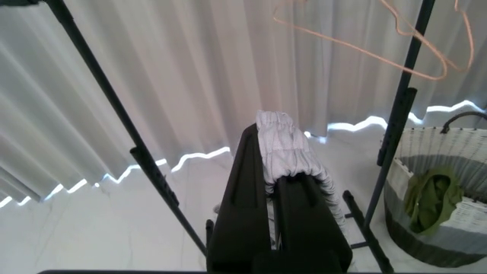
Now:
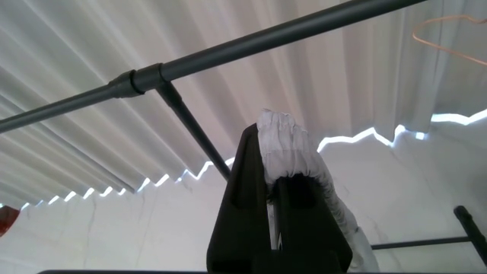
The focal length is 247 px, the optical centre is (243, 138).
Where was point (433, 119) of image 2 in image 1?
[329, 127]
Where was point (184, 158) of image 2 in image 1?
[106, 161]
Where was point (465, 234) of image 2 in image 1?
[349, 212]
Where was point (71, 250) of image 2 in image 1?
out of view
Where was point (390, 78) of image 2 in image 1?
[292, 85]
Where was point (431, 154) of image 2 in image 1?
[328, 154]
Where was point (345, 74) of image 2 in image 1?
[256, 79]
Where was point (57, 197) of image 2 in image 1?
out of view
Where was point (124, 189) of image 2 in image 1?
[28, 198]
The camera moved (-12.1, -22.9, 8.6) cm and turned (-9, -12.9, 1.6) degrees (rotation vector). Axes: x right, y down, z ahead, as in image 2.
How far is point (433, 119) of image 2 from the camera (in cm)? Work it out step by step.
In image 1: (329, 127)
Lens distortion: small
Corrected for the turn = (329, 127) rotated by (9, 12.9, -1.6) degrees = (400, 80)
Parallax in y = 80 - 119 = -39 px
Pixels from centre = 80 - 138 = -58 px
Depth = (focal length * move down - pixels from centre * move ahead) / parallax = (247 * (-22.9) - (-58) * 8.6) / (-39) = (-5656.3 - (-498.8)) / (-39) = -5157.5 / (-39) = 132.2 cm
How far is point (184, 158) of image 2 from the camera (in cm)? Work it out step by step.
In image 1: (106, 161)
Lens distortion: small
Corrected for the turn = (106, 161) rotated by (9, 12.9, -1.6) degrees = (172, 124)
Parallax in y = 124 - 158 = -34 px
Pixels from centre = 124 - 138 = -14 px
Depth = (focal length * move down - pixels from centre * move ahead) / parallax = (247 * (-22.9) - (-14) * 8.6) / (-34) = (-5656.3 - (-120.4)) / (-34) = -5535.9 / (-34) = 162.8 cm
